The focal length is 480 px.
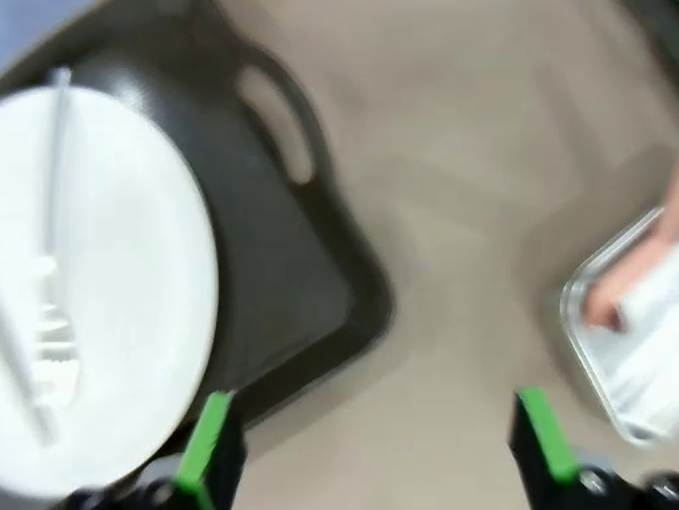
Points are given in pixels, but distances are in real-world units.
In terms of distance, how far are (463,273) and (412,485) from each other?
14.2 cm

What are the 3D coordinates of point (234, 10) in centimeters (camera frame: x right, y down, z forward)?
(-7.6, -17.2, 30.6)

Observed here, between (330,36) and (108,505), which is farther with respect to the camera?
(330,36)

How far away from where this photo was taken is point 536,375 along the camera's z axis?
0.975 feet

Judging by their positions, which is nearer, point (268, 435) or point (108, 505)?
point (108, 505)

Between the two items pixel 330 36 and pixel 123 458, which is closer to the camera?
pixel 123 458

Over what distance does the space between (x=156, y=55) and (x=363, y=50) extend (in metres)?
0.141

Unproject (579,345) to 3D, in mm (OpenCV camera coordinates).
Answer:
(133, 50, 243)

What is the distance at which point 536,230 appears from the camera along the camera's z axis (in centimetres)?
30.5

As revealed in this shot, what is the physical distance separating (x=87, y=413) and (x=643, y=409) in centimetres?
37.0

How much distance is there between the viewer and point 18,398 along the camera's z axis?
25.9 centimetres

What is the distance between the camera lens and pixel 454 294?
29.8 centimetres

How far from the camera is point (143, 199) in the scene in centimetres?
27.1

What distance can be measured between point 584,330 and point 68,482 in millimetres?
357

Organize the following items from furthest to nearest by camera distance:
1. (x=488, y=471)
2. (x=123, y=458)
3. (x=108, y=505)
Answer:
(x=488, y=471), (x=123, y=458), (x=108, y=505)

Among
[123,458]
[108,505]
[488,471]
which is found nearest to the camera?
[108,505]

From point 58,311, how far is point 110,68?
0.165 meters

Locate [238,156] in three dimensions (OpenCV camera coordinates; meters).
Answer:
(-0.064, -0.061, 0.294)

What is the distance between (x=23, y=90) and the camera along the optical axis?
10.98 inches

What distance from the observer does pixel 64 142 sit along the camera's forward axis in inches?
10.62

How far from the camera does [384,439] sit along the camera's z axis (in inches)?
11.33

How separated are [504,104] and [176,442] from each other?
0.309 metres

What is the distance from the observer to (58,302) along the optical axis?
268 mm
